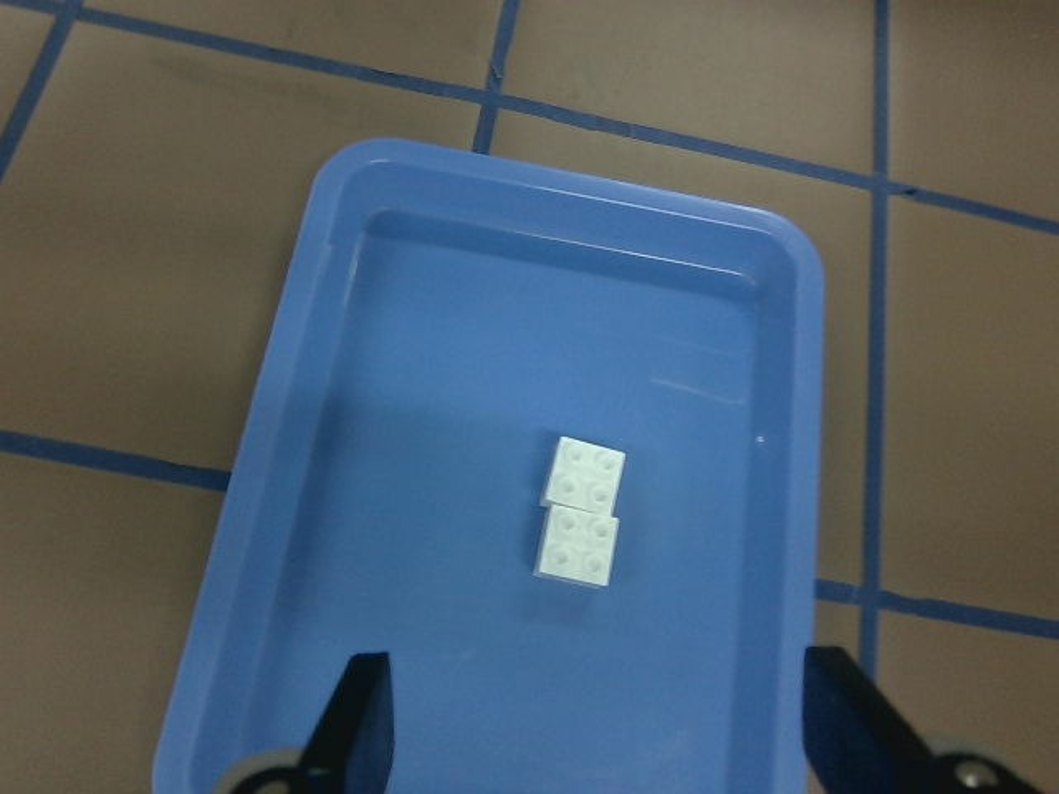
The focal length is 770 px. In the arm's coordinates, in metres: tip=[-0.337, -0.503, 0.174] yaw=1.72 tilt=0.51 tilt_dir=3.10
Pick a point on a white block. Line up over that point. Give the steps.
White block: pixel (586, 470)
Going straight down, the gripper lands at: (522, 693)
Offset right in the image ~ 0.029 m
Offset up in the image ~ 0.097 m
Image right, in the arm's axes = (cos(yaw), sin(yaw)) = (cos(1.72), sin(1.72)) = (-0.149, 0.989)
Image up, in the arm's axes = (-sin(yaw), cos(yaw)) = (-0.989, -0.149)
Move = offset right * image right + offset up * image up = 0.029 * (-0.149, 0.989) + 0.097 * (-0.989, -0.149) = (-0.100, 0.014) m
Target = tip + move = (-0.337, -0.503) + (-0.100, 0.014) = (-0.437, -0.489) m
Length of the move = sqrt((-0.100)**2 + 0.014**2) = 0.101 m
Lined up to begin with (within 0.02 m)? 0.101 >= 0.02, so no
